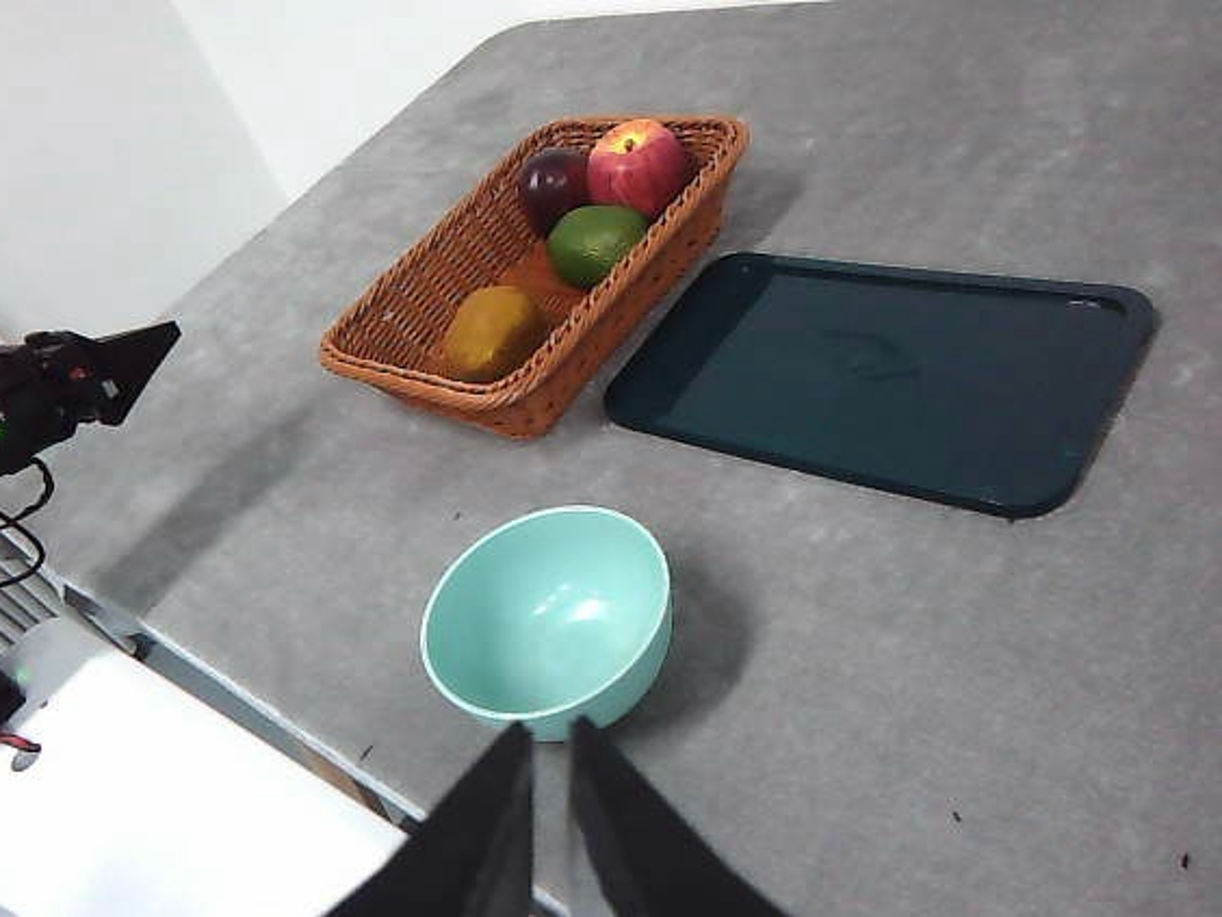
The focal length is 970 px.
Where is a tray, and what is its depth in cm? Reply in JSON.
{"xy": [880, 376], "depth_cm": 54.0}
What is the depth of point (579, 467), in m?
0.583
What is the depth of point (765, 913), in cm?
7.9
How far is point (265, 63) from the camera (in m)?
1.464
